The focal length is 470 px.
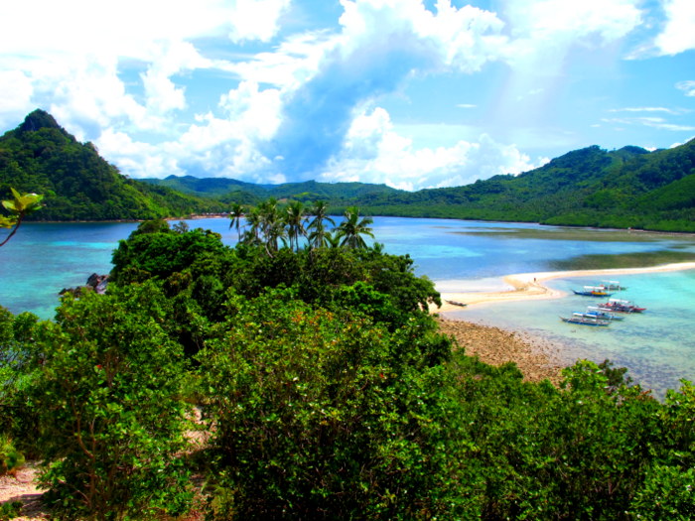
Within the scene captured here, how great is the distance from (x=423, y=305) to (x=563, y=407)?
21878 millimetres

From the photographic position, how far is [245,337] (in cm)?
830

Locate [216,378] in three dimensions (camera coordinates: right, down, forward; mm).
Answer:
(-2067, 1870, 7434)

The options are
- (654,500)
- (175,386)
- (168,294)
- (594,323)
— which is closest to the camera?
(654,500)

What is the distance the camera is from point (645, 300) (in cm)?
4816

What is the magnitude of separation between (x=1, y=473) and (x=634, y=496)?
40.6 ft

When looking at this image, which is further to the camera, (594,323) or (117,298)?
(594,323)

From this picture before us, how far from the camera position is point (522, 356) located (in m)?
30.3

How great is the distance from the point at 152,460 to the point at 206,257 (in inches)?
1083

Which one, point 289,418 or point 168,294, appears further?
point 168,294

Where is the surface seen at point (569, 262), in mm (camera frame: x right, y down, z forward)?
(35827, 321, 75812)

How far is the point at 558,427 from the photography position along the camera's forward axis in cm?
851

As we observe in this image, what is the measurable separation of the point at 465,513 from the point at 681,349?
107 ft

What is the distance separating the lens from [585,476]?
25.7ft

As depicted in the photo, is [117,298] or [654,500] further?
[117,298]

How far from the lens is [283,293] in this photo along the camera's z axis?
1469 cm

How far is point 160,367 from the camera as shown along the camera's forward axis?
8.20 m

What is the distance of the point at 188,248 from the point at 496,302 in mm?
30440

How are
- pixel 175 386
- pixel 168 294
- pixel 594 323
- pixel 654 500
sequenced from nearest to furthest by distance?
pixel 654 500 < pixel 175 386 < pixel 168 294 < pixel 594 323

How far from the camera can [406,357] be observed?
8.08 metres

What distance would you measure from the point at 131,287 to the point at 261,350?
421 cm

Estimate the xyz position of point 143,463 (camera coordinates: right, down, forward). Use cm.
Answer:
(-283, 283, 652)

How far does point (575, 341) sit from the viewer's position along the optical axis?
3403 centimetres
